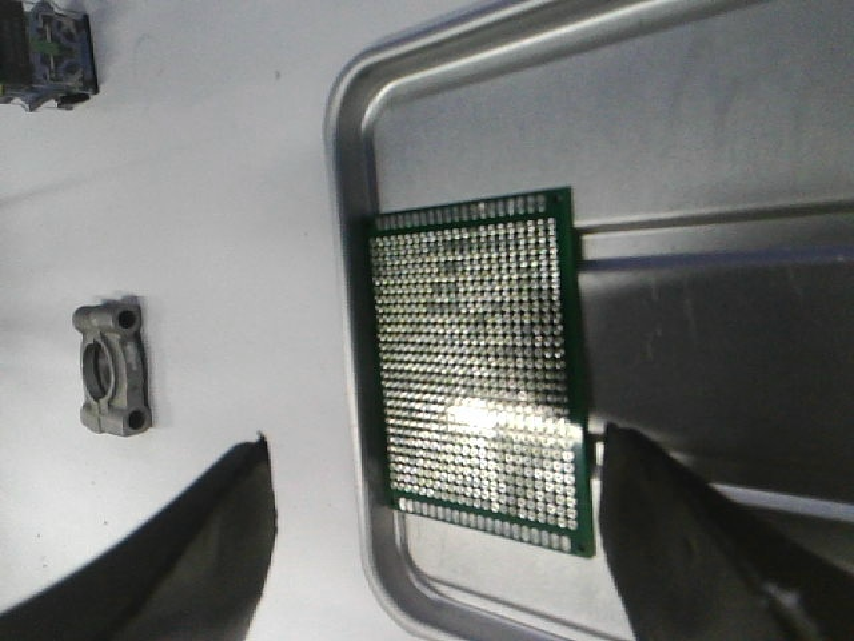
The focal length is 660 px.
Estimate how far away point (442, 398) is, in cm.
16.3
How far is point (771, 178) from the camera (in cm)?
11.3
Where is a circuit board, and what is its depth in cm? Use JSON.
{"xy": [478, 310], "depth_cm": 15.3}
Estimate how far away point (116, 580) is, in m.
0.074
